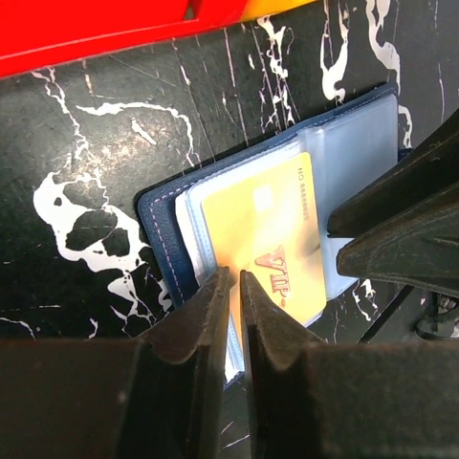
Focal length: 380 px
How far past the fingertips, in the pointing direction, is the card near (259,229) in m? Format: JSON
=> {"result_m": 0.018}
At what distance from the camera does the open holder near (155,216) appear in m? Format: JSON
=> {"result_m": 0.130}
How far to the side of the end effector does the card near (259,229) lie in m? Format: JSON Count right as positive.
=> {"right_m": 0.011}
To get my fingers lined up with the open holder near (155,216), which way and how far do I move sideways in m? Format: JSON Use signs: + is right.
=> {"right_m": -0.027}
